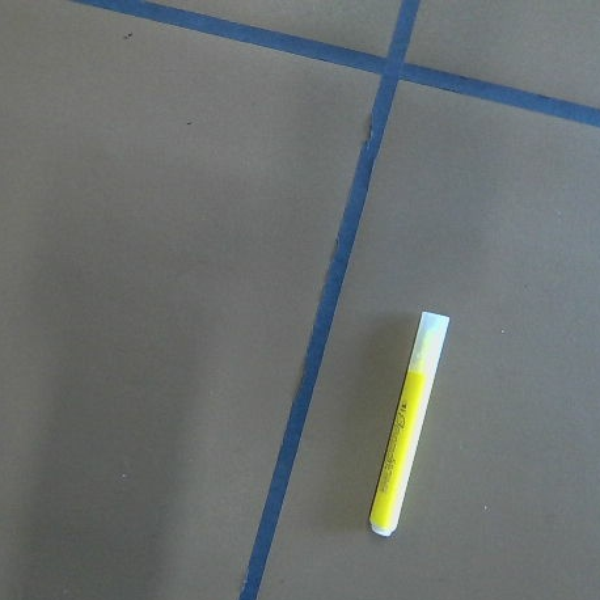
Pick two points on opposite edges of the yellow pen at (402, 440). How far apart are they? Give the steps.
Real size ≈ 13.2 cm
Edge pixels: (379, 534), (435, 314)
Apparent size = √((435 - 379)² + (534 - 314)²) = 227 px
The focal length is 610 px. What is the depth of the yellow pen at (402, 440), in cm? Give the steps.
Distance = focal length · real size / apparent size = 610 · 13.2 / 227 = 35.5 cm
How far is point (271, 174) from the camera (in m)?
0.364
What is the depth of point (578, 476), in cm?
35.5
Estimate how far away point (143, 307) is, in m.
0.370
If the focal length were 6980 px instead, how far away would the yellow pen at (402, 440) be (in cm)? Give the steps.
Distance = focal length · real size / apparent size = 6980 · 13.2 / 227 = 405.9 cm
